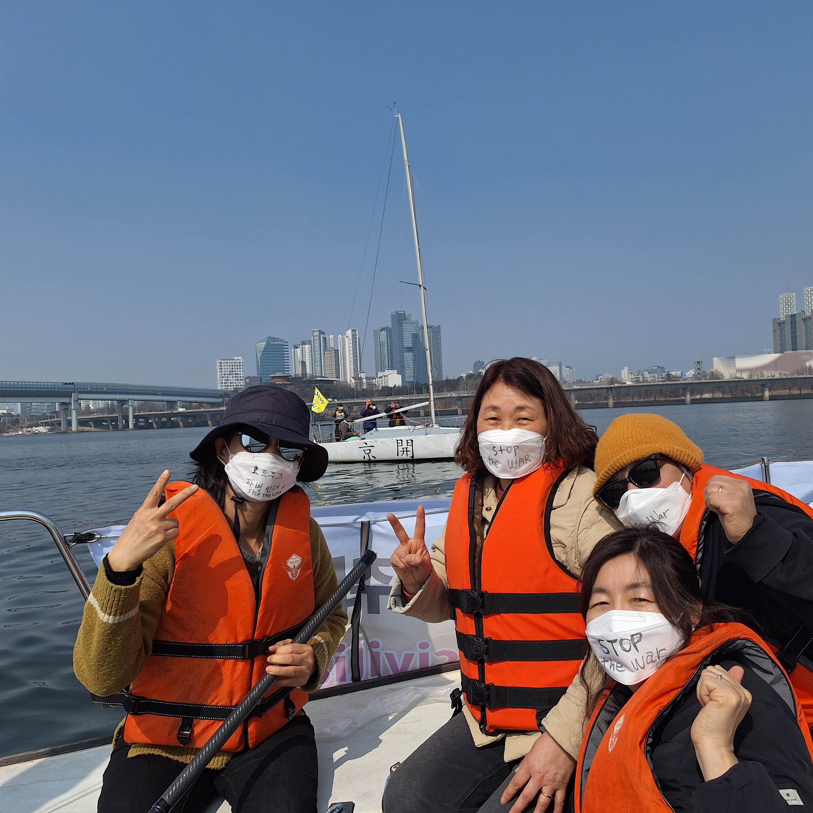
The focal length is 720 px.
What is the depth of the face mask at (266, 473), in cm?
131.0
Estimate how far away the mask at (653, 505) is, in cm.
133.0
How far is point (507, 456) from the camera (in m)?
1.27
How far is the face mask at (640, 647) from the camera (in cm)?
106.0
